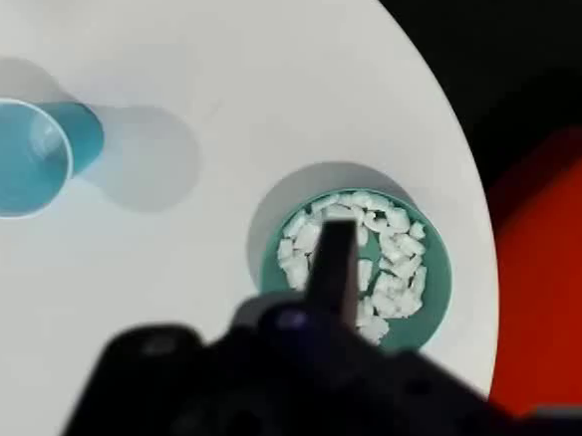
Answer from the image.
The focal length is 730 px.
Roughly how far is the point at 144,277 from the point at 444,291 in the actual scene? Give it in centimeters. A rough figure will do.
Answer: 29 cm
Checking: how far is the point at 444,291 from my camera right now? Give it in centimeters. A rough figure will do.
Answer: 68 cm
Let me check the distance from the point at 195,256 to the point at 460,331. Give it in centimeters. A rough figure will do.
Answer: 27 cm
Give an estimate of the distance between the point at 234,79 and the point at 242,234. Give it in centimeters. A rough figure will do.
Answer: 15 cm
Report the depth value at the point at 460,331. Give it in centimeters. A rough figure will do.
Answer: 74 cm
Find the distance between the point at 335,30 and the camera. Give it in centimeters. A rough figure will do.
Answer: 67 cm
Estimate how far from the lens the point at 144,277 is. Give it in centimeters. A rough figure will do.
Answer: 75 cm
